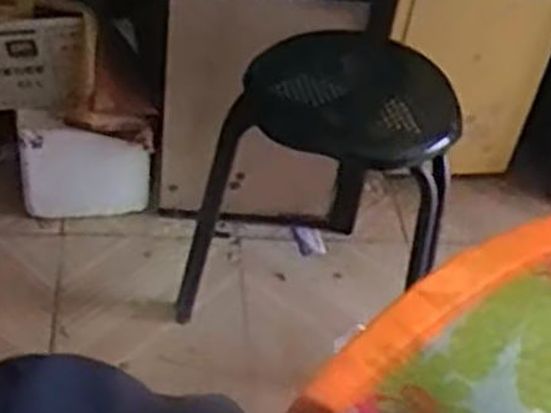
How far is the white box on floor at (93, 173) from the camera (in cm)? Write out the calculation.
Edge pixels: (20, 173), (150, 173)
True size ≈ 21.6 cm
Size in pixels = 150 - 20 = 130 px
Focal length ≈ 940 px
Distance = focal length * true size / size in pixels = 940 * 21.6 / 130 = 156.2 cm
